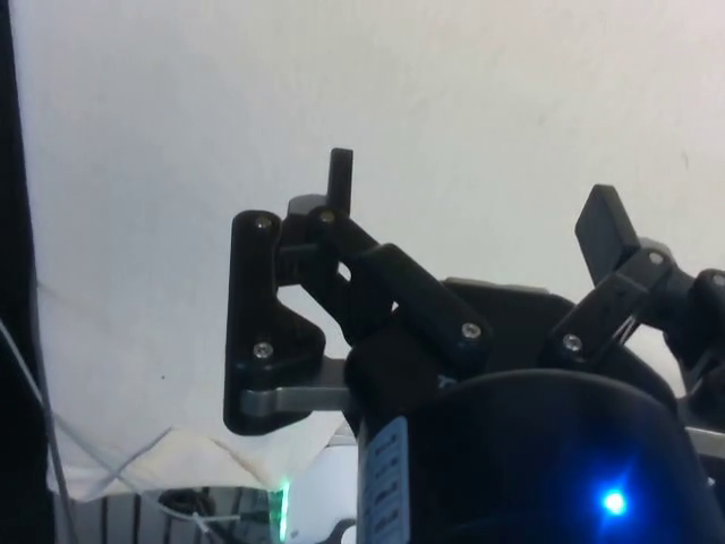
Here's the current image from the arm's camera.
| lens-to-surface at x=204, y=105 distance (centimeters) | 54.0 |
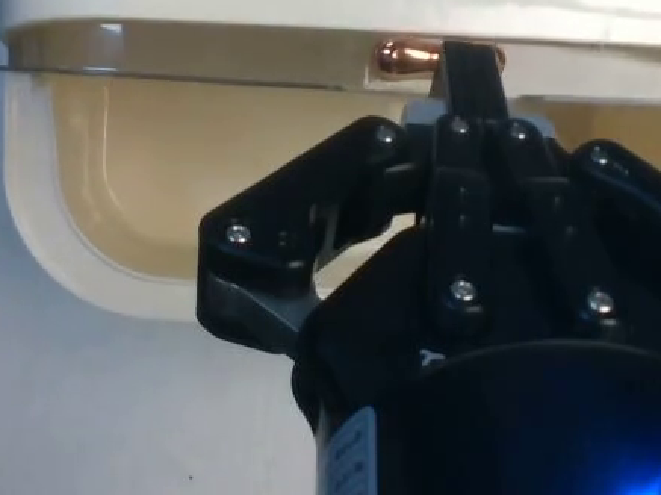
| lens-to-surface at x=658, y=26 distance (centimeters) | 31.7 |
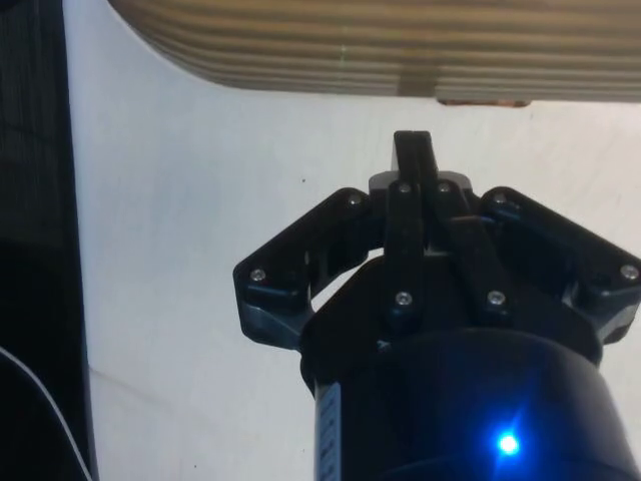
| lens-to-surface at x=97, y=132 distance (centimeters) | 47.1 |
